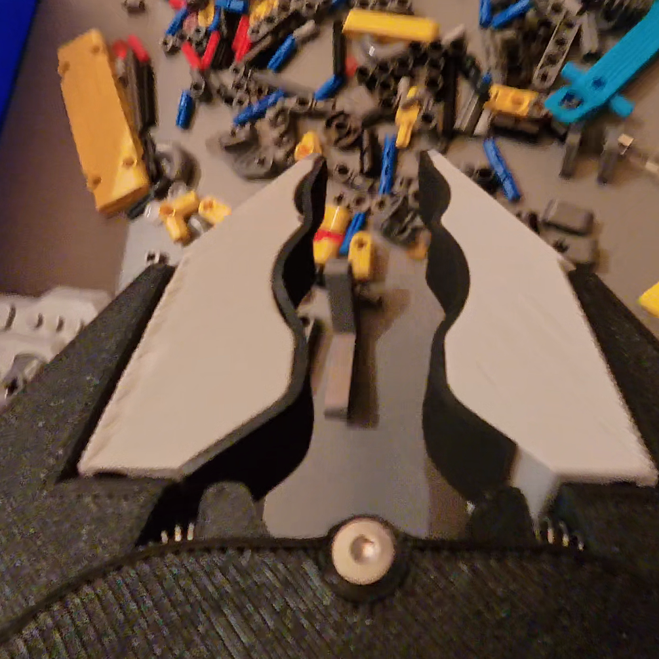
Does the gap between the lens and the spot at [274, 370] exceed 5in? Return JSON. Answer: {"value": false}
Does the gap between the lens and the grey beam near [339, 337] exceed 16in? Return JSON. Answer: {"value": false}
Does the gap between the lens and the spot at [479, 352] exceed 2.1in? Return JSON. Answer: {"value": true}
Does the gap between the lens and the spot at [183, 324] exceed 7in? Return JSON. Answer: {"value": false}
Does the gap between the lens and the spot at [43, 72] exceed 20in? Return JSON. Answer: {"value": false}
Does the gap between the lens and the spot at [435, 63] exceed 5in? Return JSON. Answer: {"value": true}
